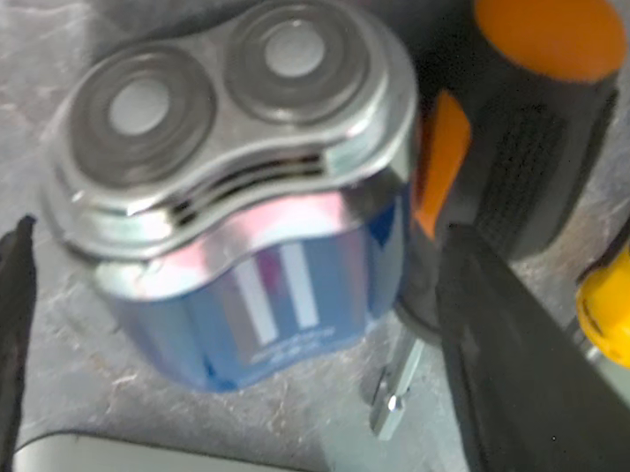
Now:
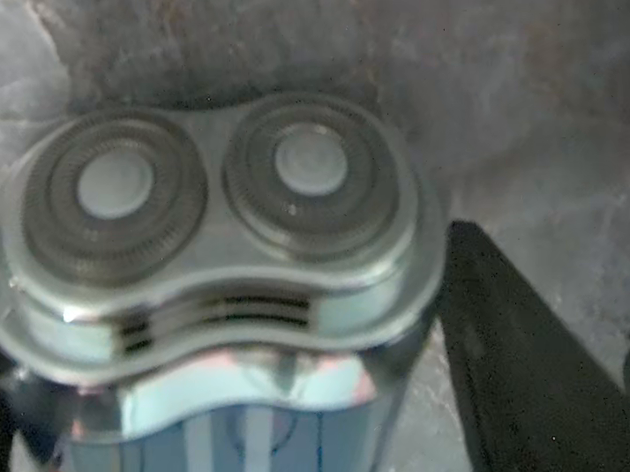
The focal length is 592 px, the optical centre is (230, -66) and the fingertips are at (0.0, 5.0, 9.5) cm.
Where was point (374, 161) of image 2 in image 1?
[345, 36]
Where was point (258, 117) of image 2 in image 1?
[247, 26]
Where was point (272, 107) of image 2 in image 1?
[258, 14]
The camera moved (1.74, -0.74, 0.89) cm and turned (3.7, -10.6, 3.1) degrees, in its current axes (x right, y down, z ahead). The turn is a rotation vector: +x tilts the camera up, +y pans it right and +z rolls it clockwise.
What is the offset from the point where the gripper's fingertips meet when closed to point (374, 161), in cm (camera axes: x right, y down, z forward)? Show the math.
Same point in image 1: (345, 36)
Lens distortion: small
Without the rotation = (345, 36) rotated by (-3.7, 10.6, -3.1) degrees = (474, 73)
Disparity in x = 474 - 374 = 100 px
Pixels from centre = 474 - 230 = 244 px
Depth = (focal length * move right - pixels from centre * move ahead) / disparity = (592 * 1.74 - 244 * 0.89) / 100 = (1030.08 - 217.16) / 100 = 812.92 / 100 = 8.1 cm
Right of the camera: about 2.0 cm
Down from the camera: about 2.9 cm
Offset = (right, down, depth) - fingertips = (2.0, 2.9, 8.1) - (0.0, 5.0, 9.5) = (2.0, -2.1, -1.4) cm
Between the fingers? no
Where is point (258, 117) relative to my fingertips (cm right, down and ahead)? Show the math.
Same point in image 1: (247, 26)
Lens distortion: small
Without the rotation = (247, 26) rotated by (-3.7, 10.6, -3.1) degrees = (366, 64)
Disparity in x = 366 - 258 = 108 px
Pixels from centre = 366 - 230 = 136 px
Depth = (focal length * move right - pixels from centre * move ahead) / disparity = (592 * 1.74 - 136 * 0.89) / 108 = (1030.08 - 121.04) / 108 = 909.04 / 108 = 8.4 cm
Right of the camera: about 0.4 cm
Down from the camera: about 2.4 cm
Offset = (right, down, depth) - fingertips = (0.4, 2.4, 8.4) - (0.0, 5.0, 9.5) = (0.4, -2.6, -1.1) cm
Between the fingers? no
